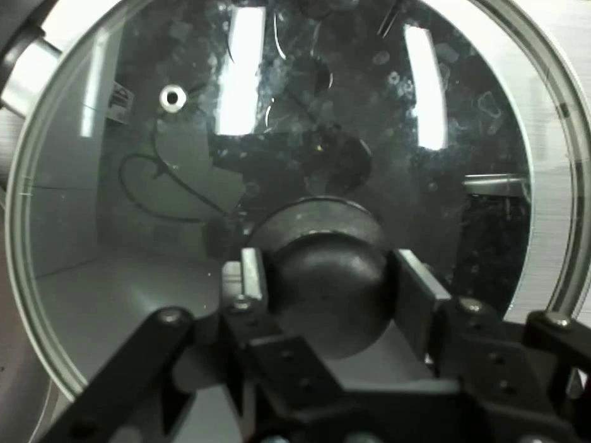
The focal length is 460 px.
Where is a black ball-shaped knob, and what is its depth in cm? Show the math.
Location: (330, 315)
Edges: (327, 232), (333, 358)
Size in the image = sqrt((333 - 327)^2 + (358 - 232)^2) = 126 px
Actual size ≈ 4.4 cm
Depth = focal length * actual size / size in the image = 460 * 4.4 / 126 = 16.1 cm
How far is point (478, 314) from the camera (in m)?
0.12
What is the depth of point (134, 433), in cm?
8.4
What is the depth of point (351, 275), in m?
0.15
